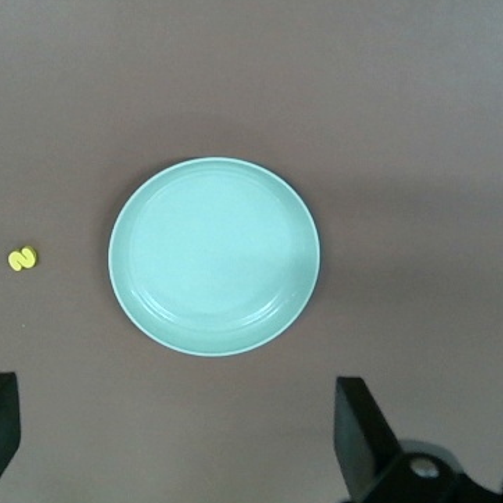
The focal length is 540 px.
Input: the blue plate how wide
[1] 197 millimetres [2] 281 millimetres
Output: [1]
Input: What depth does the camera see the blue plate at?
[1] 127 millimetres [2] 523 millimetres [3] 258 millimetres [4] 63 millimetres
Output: [2]
